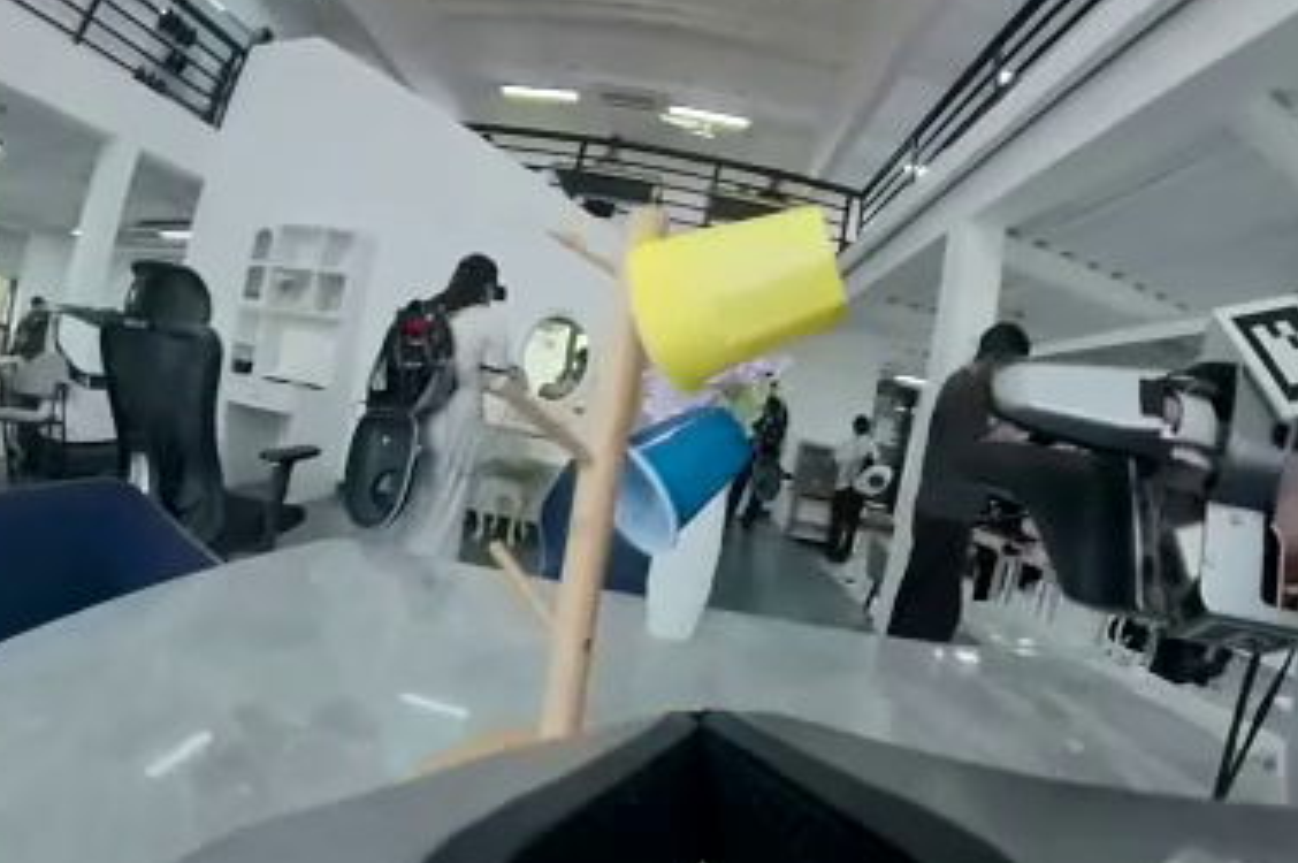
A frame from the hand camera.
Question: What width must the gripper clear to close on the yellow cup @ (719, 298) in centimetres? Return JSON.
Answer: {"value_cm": 5.1}

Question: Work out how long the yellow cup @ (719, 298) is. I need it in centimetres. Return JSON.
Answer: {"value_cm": 7.7}

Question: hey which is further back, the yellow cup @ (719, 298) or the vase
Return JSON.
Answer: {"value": "vase"}

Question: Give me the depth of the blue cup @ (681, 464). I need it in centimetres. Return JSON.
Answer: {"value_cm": 26.9}

